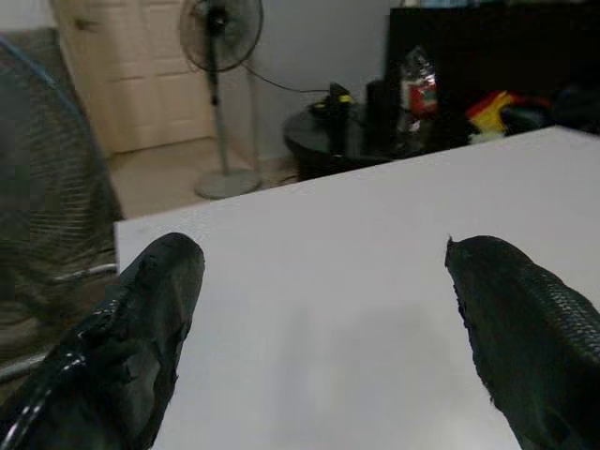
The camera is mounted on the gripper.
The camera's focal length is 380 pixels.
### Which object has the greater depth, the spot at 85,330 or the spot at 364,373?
the spot at 364,373

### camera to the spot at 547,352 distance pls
6.3 centimetres

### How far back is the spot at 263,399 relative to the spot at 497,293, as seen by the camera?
18.0 centimetres

